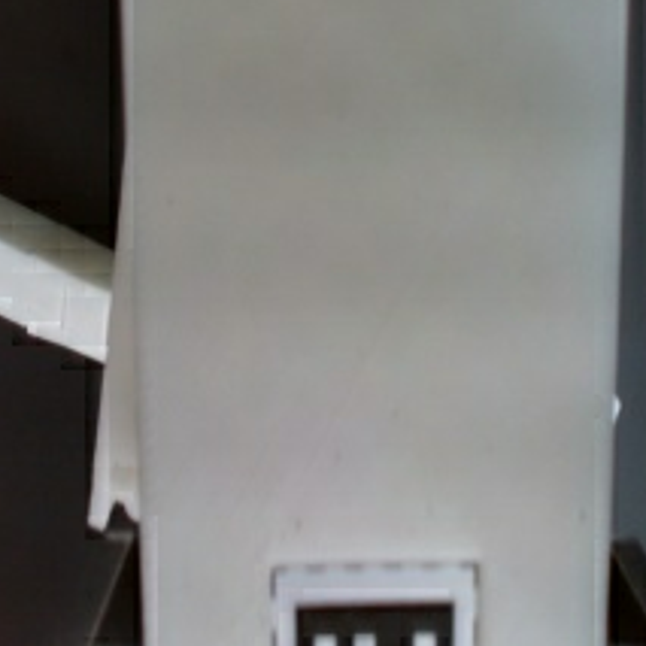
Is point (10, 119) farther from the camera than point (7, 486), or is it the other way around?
point (7, 486)

